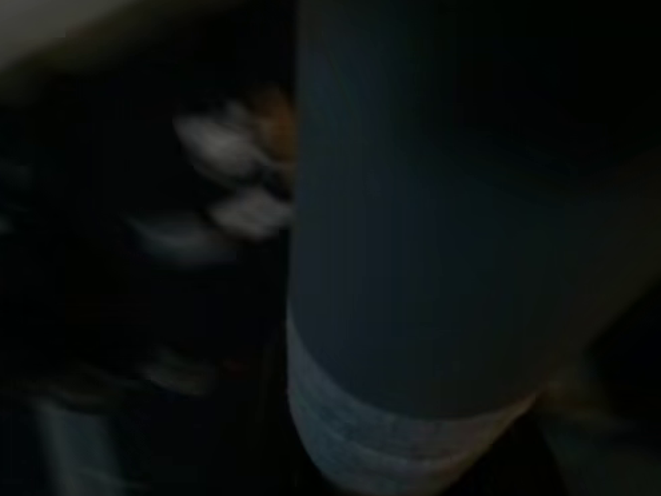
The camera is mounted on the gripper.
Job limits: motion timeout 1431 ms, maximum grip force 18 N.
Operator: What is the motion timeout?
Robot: The motion timeout is 1431 ms.
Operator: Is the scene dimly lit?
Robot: Yes, the scene is very dark.
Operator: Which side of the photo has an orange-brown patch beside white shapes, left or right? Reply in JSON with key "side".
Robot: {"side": "left"}
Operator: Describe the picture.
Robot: A dim, blurry view shows a large, dark, rounded form with a lighter grey band at its lower end, and some smeared white and orange shapes to its left.
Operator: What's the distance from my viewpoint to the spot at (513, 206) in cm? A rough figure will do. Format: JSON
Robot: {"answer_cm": 4}
